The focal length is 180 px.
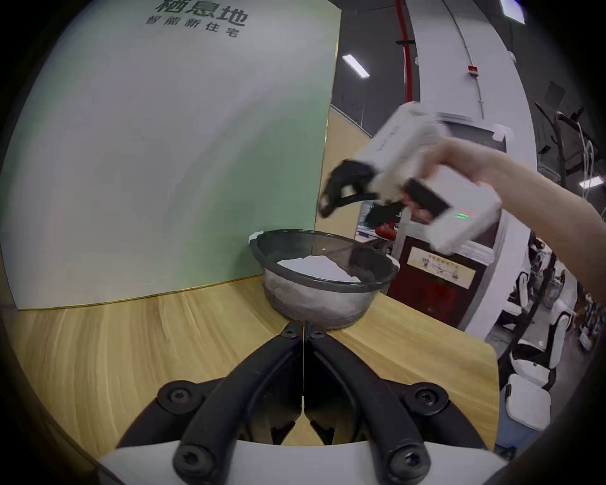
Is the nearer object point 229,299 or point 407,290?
point 229,299

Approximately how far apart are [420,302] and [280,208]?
1073 mm

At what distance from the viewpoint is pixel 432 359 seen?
0.283 metres

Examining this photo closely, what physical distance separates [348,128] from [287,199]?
48.0cm

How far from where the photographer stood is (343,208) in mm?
848

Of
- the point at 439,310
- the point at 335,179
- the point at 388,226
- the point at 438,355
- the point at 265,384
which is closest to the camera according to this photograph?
the point at 265,384

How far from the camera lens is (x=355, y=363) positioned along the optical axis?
0.205ft

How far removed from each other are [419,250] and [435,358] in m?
0.839

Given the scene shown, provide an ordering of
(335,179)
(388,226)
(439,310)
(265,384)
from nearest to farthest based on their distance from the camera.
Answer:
(265,384), (335,179), (439,310), (388,226)

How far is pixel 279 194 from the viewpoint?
534mm

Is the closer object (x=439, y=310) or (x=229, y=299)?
(x=229, y=299)

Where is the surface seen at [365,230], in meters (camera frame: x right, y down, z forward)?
(0.553, -0.111, 1.524)

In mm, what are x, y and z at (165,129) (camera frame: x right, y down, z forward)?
(-307, -253, 267)

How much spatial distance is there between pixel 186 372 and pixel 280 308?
241 millimetres

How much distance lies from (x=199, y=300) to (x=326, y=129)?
0.691 m

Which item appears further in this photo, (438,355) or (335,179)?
(438,355)

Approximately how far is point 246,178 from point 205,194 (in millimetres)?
117

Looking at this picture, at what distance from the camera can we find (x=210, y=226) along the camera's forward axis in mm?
419

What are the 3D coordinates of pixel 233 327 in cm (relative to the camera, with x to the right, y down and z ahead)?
(-14.7, 17.8, 33.4)

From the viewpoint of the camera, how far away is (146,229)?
0.306 m

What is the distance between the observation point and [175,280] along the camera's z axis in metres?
0.382

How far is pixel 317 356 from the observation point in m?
0.073

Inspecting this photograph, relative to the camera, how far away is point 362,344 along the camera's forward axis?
1.119ft
